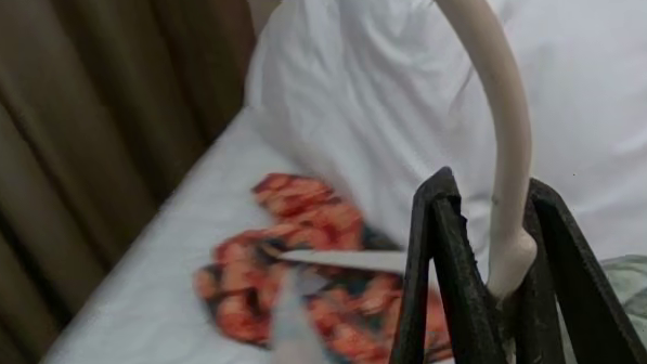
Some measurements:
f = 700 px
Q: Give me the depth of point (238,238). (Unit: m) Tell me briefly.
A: It's 1.012 m away.
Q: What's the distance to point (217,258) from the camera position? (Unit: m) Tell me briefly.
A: It's 1.024 m away.
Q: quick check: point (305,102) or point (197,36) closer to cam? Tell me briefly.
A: Point (305,102) is in front.
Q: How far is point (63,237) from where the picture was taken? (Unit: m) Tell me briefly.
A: 1.738 m, roughly.
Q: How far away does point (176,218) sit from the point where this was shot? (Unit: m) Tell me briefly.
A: About 1.179 m from the camera.
